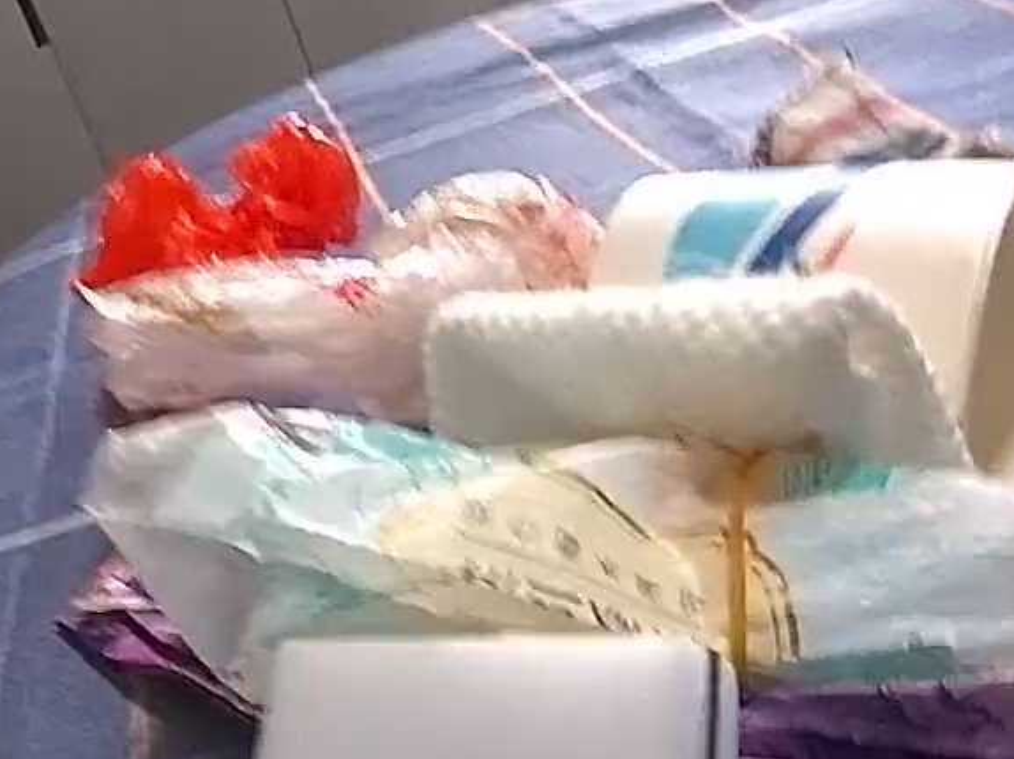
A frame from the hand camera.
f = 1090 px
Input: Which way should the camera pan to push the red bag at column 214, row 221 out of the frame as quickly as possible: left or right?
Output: right
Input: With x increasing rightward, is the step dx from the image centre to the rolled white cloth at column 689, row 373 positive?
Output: yes
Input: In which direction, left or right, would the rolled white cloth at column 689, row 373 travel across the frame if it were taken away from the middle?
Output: right
